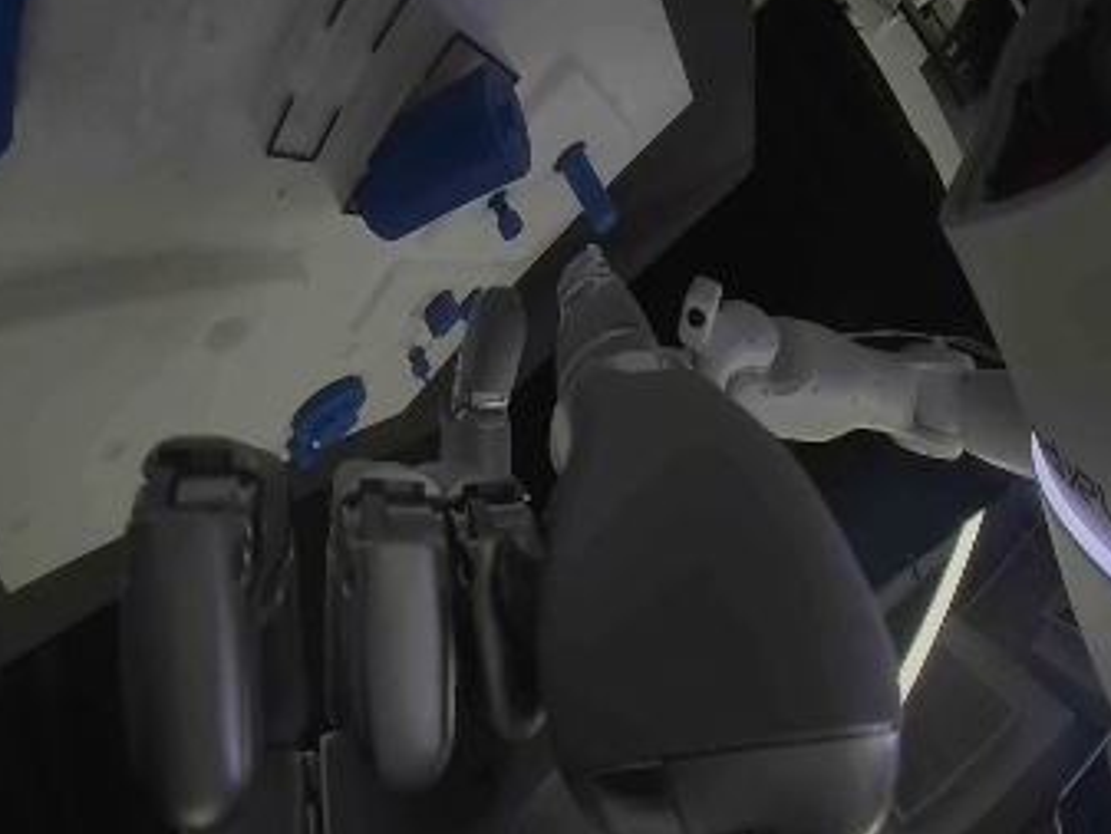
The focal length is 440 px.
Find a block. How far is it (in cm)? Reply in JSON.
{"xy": [443, 156], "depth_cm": 13.1}
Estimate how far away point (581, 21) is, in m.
0.163
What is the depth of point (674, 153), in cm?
37.1
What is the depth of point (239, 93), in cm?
9.6
